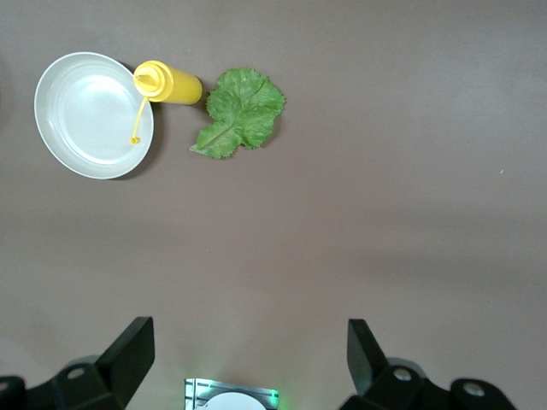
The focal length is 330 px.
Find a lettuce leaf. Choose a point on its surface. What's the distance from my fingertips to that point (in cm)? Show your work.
Where the fingertips would meet: at (253, 326), depth: about 16.4 cm
Lettuce leaf: at (237, 114), depth: about 52.0 cm
Forward = object depth - fingertip depth = 52.0 - 16.4 = 35.6 cm
Right of the fingertips: about -5.0 cm
Down from the fingertips: about -20.5 cm
Total distance = sqrt(forward^2 + right^2 + down^2) = sqrt(35.6^2 + (-5.0)^2 + (-20.5)^2) = 41.4 cm
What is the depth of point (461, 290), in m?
0.578
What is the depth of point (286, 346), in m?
0.637
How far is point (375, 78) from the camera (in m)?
0.501
